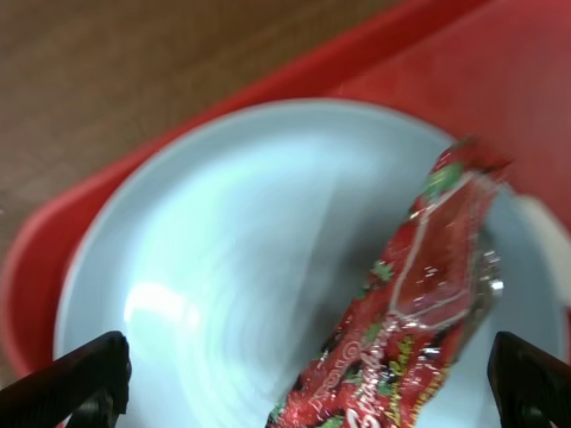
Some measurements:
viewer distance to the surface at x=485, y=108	15 cm
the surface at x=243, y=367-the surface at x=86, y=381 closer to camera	the surface at x=86, y=381
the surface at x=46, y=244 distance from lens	15 cm
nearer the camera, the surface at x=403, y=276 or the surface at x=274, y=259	the surface at x=403, y=276
